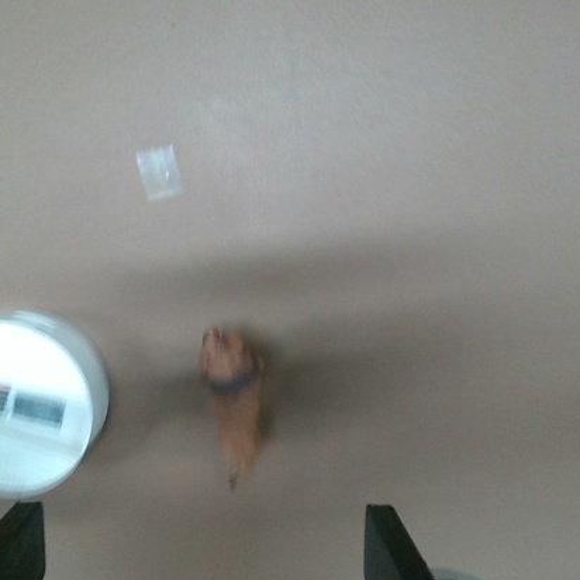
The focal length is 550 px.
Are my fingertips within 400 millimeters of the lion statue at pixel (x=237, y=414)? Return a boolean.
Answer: true
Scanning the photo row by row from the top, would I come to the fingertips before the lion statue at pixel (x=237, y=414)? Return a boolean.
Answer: false
